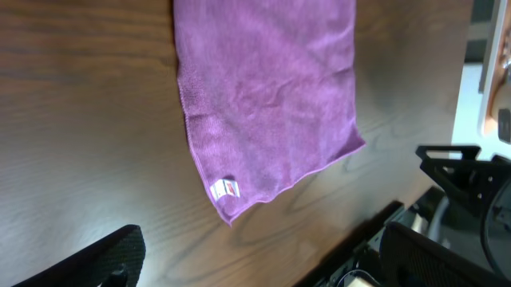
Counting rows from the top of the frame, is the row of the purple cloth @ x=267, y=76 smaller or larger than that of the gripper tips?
Smaller
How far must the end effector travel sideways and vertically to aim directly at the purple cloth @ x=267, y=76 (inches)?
Right 0.5 inches, up 0.3 inches
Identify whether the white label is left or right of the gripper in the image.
Left
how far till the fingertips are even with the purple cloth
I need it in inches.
About 9.7 inches
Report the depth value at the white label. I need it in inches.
About 11.9 inches
